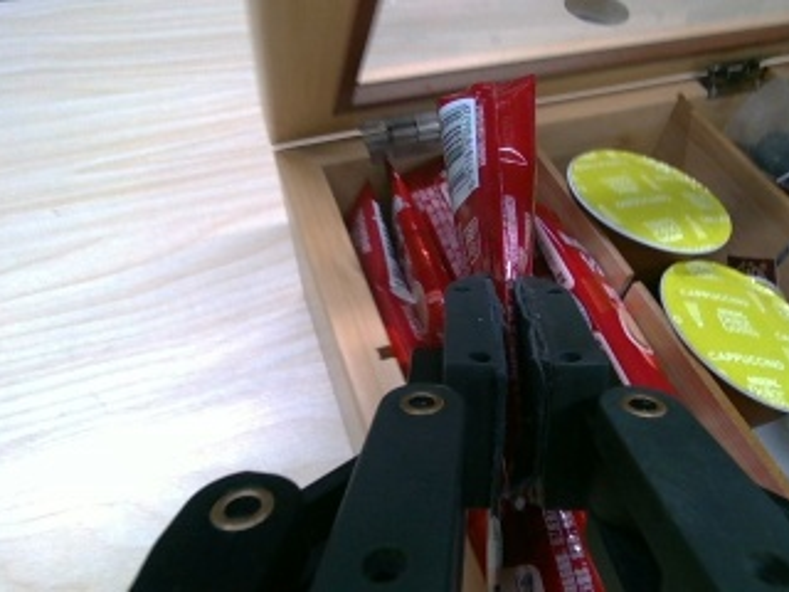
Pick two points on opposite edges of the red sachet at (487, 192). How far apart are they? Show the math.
True span ≈ 1.9 cm
Edge pixels: (449, 192), (531, 192)
Apparent span = 531 - 449 = 82 px
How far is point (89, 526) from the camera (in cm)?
16.3
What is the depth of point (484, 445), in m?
0.078
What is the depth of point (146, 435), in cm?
18.1
